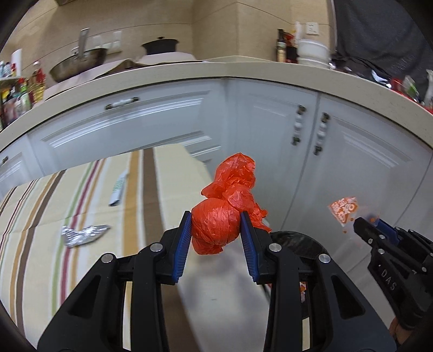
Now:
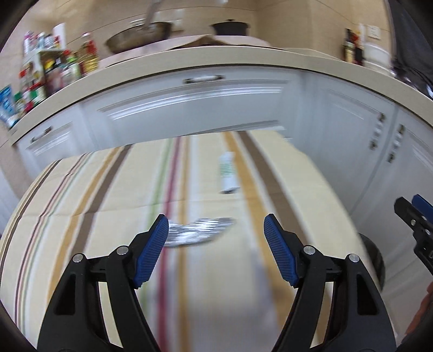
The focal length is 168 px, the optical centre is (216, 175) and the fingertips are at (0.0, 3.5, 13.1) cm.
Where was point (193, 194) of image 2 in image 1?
[92, 208]
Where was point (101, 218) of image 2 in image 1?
[38, 231]
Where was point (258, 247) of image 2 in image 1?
[122, 248]
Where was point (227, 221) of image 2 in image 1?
[103, 227]
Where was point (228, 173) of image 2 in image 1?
[117, 189]
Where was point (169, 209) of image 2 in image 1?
[75, 220]
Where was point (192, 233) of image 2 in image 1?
[79, 236]
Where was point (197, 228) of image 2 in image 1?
[83, 232]
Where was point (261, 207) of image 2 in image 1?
[135, 215]
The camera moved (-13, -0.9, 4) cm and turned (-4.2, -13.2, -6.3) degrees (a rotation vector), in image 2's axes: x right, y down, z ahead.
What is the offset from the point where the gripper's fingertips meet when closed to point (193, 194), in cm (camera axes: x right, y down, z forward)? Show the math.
Same point in image 1: (92, 208)
Lens distortion: too large to triangulate
Estimated depth ≈ 23.5 cm
Right of the camera ≈ -3.4 cm
Down from the camera ≈ 2.7 cm
Offset = (right, down, depth) - fingertips = (-3.4, 2.7, 23.5) - (0.0, 3.5, 13.1) = (-3.4, -0.8, 10.4) cm
Is that point where the fingertips would close? no
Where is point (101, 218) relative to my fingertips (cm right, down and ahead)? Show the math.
Same point in image 1: (38, 231)
Lens distortion: too large to triangulate
Estimated depth ≈ 20.2 cm
Right of the camera ≈ -17.4 cm
Down from the camera ≈ 6.5 cm
Offset = (right, down, depth) - fingertips = (-17.4, 6.5, 20.2) - (0.0, 3.5, 13.1) = (-17.4, 3.0, 7.1) cm
Is that point where the fingertips would close? no
